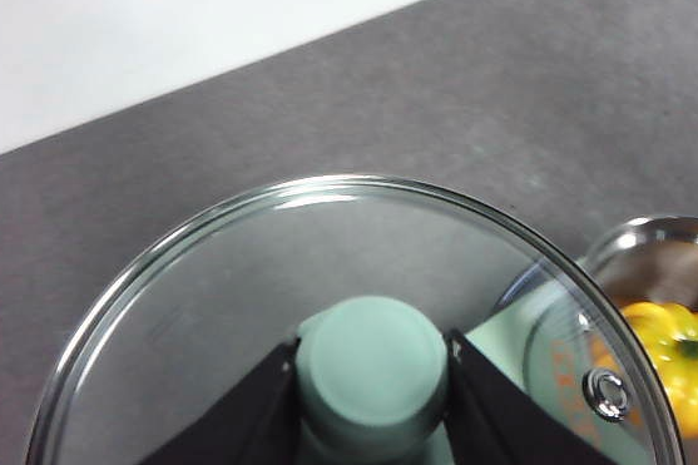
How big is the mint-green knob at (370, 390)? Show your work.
Physical size ≈ 3.1 cm
Endpoints: (370, 296), (370, 463)
Size in pixels = 463 − 296 = 167 px
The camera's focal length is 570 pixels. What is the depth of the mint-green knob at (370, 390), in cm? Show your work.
Depth = focal length × physical size ÷ size in pixels = 570 × 3.1 ÷ 167 = 10.6 cm
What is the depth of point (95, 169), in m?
0.51
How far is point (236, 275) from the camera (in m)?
0.17
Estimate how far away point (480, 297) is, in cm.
17.4
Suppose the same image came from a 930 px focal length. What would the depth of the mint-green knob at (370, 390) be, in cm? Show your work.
Depth = focal length × physical size ÷ size in pixels = 930 × 3.1 ÷ 167 = 17.3 cm
